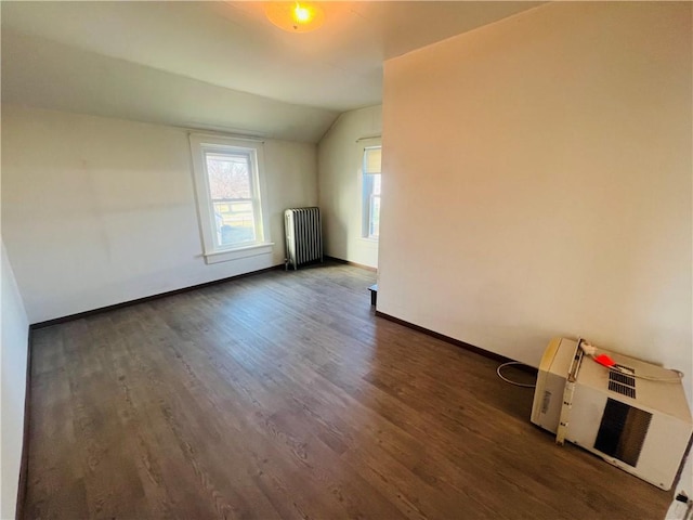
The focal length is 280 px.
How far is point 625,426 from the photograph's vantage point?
1.32m

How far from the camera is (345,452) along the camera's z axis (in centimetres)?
146

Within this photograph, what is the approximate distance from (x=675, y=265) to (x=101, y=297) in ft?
15.5

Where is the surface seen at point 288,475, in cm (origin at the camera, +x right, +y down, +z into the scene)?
(-28, 104, 135)

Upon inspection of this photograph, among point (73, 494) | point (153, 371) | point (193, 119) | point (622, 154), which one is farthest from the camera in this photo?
point (193, 119)

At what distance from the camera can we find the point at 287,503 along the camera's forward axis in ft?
4.05

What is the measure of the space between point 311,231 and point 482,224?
314 centimetres

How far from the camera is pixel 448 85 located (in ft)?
6.79

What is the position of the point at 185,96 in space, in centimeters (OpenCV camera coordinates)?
(-167, -169, 290)

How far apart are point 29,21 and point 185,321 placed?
8.04 ft

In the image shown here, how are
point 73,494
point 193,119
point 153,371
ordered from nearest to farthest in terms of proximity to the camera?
point 73,494
point 153,371
point 193,119

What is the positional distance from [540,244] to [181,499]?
244 centimetres

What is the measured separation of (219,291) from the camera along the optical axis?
3711mm

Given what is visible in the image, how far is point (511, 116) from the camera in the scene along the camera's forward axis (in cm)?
185

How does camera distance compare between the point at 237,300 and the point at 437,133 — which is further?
the point at 237,300

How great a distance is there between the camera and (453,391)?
1896mm

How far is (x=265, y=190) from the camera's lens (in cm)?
431

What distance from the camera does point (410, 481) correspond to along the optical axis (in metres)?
1.32

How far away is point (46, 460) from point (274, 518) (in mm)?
1272

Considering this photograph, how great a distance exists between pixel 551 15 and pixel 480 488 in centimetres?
255

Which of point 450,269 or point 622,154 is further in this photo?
point 450,269

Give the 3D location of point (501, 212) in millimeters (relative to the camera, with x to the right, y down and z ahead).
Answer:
(1111, -337, 1997)

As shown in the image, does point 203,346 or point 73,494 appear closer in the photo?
point 73,494
